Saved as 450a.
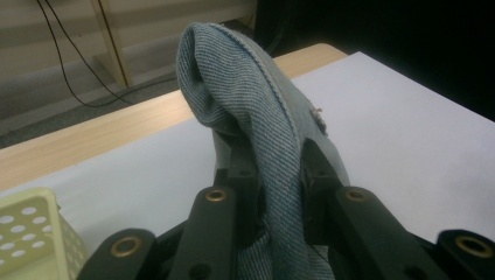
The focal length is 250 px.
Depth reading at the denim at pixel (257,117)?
9.2 cm
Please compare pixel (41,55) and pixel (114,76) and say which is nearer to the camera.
Pixel (41,55)
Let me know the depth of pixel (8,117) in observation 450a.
123.8 cm
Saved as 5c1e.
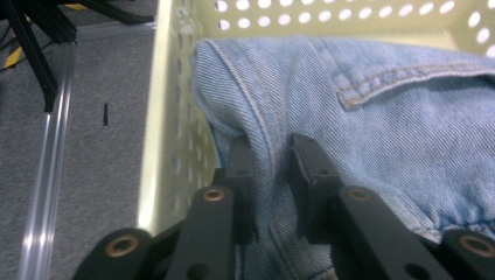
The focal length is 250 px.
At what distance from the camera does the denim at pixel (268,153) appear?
9.3 cm
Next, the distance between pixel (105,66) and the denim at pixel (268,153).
116.6 cm
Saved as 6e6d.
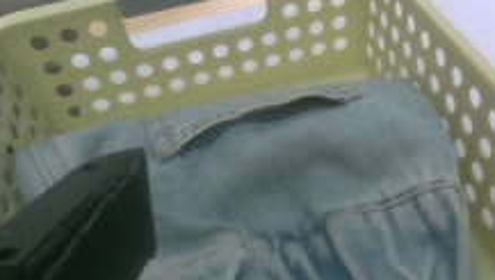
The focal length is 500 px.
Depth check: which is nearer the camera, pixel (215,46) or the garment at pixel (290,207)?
The garment at pixel (290,207)
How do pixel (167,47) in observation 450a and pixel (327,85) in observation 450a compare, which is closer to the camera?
Pixel (327,85) in observation 450a
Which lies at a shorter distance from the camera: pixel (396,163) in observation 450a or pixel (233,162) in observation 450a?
Pixel (233,162) in observation 450a
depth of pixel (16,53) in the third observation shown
27.1 cm
